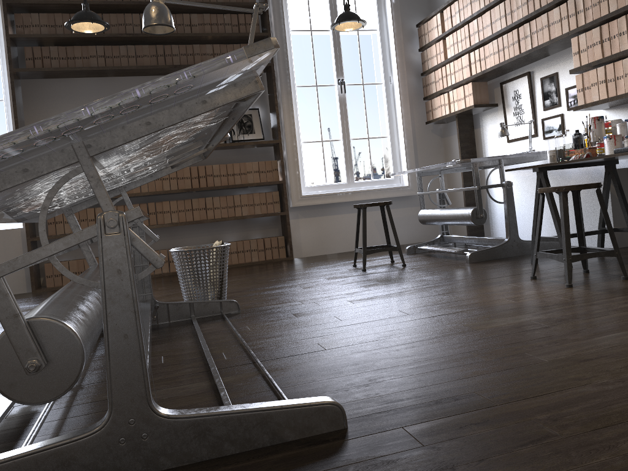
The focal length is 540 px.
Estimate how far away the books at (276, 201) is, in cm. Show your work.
Endpoints: (275, 191), (277, 212)
Real size ≈ 23.0 cm
Apparent size = √((277 − 275)² + (212 − 191)²) = 21 px
Distance from the camera = focal length × real size ÷ apparent size = 540 × 23.0 ÷ 21 = 591.4 cm
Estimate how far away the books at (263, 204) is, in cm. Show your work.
Endpoints: (262, 192), (264, 213)
Real size ≈ 22.3 cm
Apparent size = √((264 − 262)² + (213 − 192)²) = 21 px
Distance from the camera = focal length × real size ÷ apparent size = 540 × 22.3 ÷ 21 = 573.4 cm
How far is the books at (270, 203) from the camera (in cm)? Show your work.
Endpoints: (268, 192), (270, 213)
Real size ≈ 22.4 cm
Apparent size = √((270 − 268)² + (213 − 192)²) = 21 px
Distance from the camera = focal length × real size ÷ apparent size = 540 × 22.4 ÷ 21 = 576.0 cm
